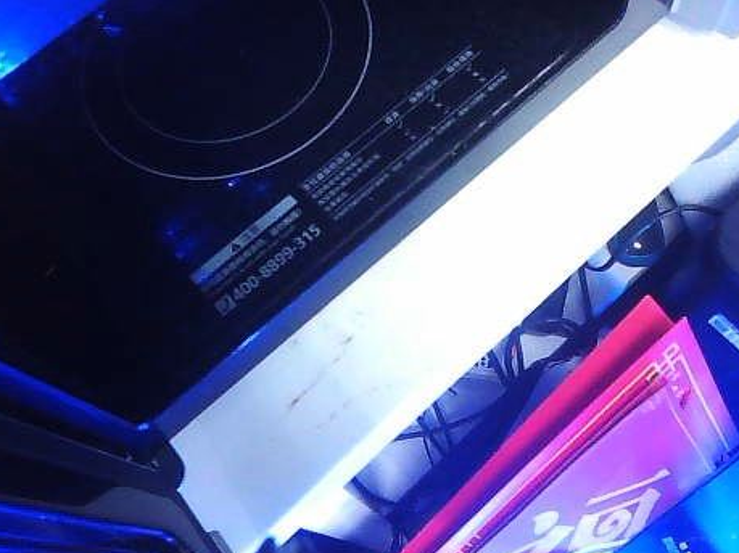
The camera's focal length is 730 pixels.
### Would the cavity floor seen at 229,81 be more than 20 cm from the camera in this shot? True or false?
true

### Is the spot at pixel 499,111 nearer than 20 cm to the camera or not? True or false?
false

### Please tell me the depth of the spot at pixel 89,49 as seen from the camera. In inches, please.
It's 15.7 in away.

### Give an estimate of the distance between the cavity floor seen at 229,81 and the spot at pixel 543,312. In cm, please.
Just about 48.8 cm.

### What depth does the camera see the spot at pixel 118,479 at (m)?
It's about 0.260 m away.

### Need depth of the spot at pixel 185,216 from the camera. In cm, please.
Looks like 35.0 cm.

